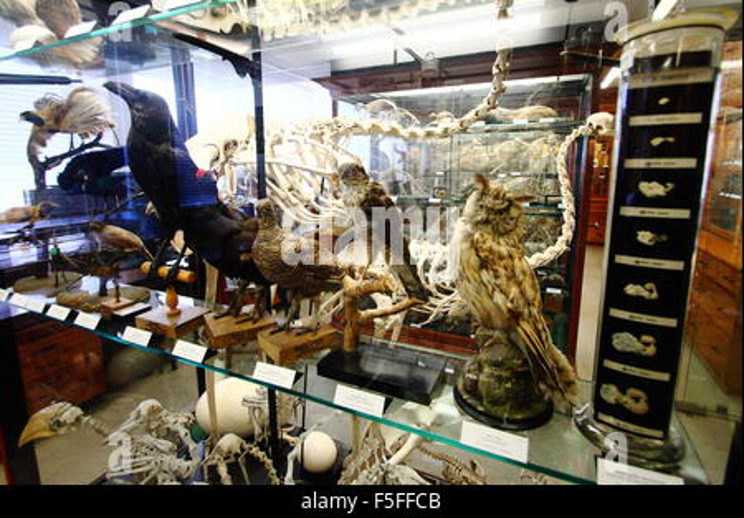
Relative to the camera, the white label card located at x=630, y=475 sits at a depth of 46 centimeters.
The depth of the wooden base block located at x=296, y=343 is 69 centimeters.
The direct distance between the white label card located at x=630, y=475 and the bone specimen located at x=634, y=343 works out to 14 centimeters.
